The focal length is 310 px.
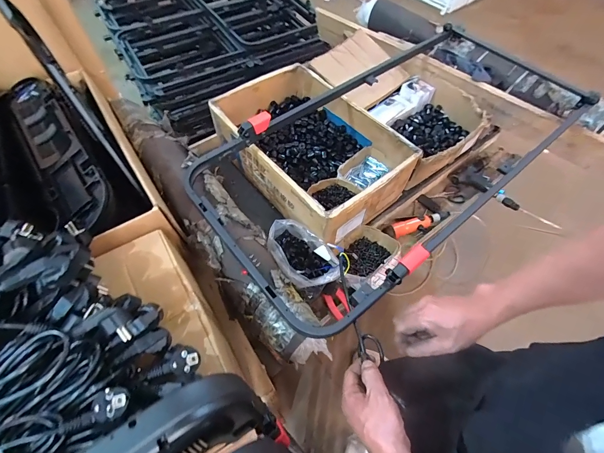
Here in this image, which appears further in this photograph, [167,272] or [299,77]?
[299,77]

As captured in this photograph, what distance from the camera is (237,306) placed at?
1.997ft

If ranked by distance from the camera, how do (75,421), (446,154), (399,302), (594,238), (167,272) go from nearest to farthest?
1. (75,421)
2. (594,238)
3. (167,272)
4. (446,154)
5. (399,302)

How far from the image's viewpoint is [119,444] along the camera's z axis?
30.0 centimetres

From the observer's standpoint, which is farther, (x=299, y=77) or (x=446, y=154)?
(x=299, y=77)

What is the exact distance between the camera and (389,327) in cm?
148.4

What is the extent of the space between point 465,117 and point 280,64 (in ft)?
3.313

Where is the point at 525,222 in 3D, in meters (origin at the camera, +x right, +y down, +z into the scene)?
(0.799, -0.015, 1.091)

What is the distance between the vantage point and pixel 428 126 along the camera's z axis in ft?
3.439

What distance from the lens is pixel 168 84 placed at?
141.4cm

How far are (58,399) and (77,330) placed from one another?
0.080 meters

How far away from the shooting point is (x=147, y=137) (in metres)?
0.784

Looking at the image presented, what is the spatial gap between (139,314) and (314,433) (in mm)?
1046

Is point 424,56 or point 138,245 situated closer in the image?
point 138,245

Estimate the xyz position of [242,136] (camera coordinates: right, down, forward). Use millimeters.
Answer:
(-142, -214, 725)

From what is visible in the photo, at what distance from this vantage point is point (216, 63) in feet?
4.915

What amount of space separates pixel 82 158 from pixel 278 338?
521mm

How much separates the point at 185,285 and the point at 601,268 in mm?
606

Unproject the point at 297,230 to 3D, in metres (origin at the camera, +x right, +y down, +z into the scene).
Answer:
(-0.012, 0.011, 0.769)

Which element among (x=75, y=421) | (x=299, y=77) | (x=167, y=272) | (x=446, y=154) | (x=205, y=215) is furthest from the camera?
(x=299, y=77)

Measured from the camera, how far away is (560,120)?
2.864 ft

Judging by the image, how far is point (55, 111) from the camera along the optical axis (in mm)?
671

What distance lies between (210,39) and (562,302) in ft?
6.810
